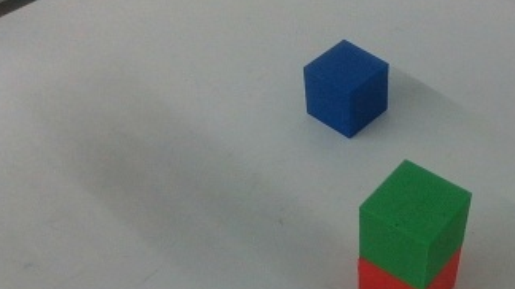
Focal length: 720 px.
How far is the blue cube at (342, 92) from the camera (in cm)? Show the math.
Real size ≈ 6.9 cm
Endpoints: (324, 123), (366, 52)
Size in the image = sqrt((366 - 324)^2 + (123 - 52)^2) = 82 px
Depth = focal length * real size / size in the image = 720 * 6.9 / 82 = 60.6 cm
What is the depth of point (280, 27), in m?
0.704
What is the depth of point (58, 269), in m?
0.517
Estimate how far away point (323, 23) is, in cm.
71.3
